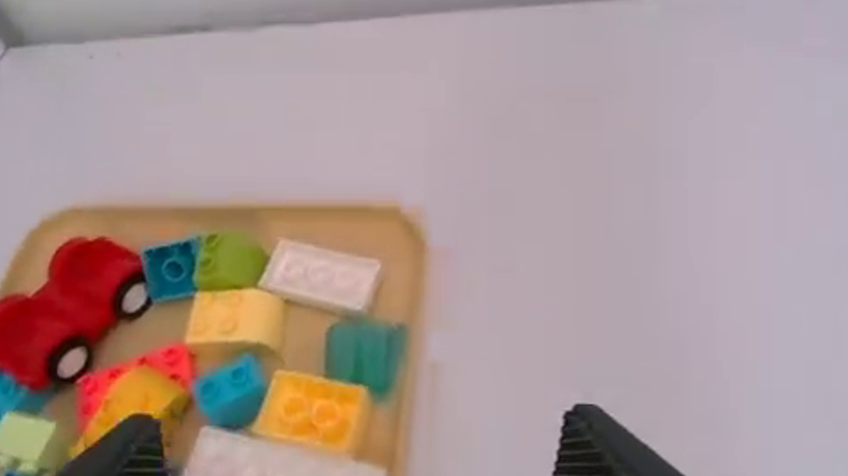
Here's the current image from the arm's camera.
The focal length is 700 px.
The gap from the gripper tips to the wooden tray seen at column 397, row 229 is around 31.9 centimeters.
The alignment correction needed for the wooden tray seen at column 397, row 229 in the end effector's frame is 2.3 centimeters right and 12.7 centimeters down.
